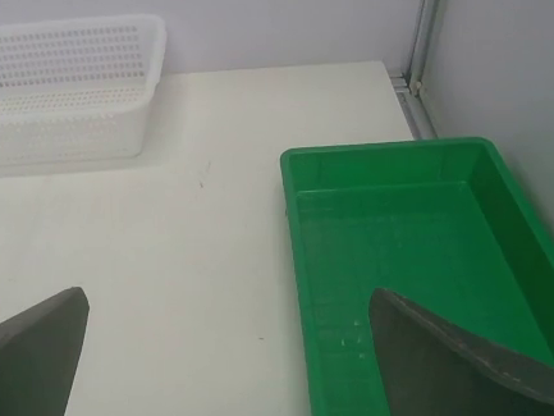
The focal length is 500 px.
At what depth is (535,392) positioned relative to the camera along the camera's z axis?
0.074 m

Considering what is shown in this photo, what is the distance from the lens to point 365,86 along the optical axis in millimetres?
847

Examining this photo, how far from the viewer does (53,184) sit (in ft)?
2.193

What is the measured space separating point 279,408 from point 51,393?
0.363 m

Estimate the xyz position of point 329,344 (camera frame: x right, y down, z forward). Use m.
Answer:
(0.052, 0.133, 0.493)

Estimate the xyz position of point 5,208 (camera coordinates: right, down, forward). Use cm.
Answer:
(-35.9, -0.2, 63.4)

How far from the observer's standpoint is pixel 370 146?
25.08 inches

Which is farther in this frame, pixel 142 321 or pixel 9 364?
pixel 142 321

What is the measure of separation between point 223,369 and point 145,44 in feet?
1.873

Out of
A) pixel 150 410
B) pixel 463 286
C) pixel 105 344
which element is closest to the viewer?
pixel 150 410

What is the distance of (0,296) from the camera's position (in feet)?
1.748

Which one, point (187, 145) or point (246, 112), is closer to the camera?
point (187, 145)

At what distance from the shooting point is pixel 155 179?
676 mm

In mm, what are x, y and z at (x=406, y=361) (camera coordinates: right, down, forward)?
(30, 36, 120)

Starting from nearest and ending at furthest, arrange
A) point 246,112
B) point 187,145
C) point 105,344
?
point 105,344 → point 187,145 → point 246,112

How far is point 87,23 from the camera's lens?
791 mm

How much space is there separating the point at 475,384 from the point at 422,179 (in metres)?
0.605

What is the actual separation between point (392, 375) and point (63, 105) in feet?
2.626

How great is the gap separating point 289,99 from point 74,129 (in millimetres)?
344

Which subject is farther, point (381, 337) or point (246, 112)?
point (246, 112)

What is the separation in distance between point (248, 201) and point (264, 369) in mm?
239

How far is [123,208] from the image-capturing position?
638 mm

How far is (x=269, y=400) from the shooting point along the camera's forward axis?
0.452m
